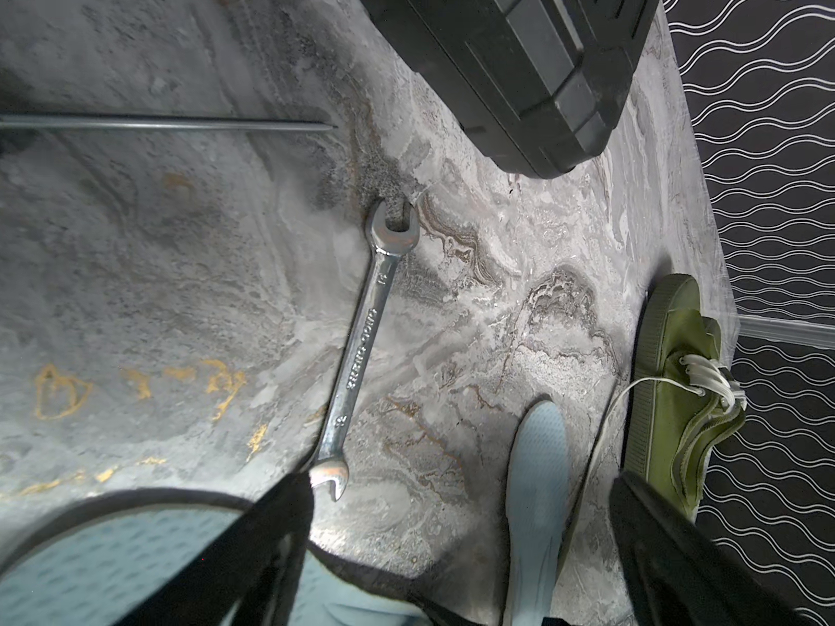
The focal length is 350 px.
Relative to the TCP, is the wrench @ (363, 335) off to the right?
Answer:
no
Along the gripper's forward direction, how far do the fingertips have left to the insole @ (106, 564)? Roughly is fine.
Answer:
Approx. 1 centimetre.
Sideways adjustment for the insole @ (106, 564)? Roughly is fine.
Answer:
13 centimetres to the left.
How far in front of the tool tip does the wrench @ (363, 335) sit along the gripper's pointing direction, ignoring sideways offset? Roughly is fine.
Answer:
Looks like 9 centimetres.
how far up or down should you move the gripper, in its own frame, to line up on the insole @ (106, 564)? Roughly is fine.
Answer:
Move 5 centimetres down.
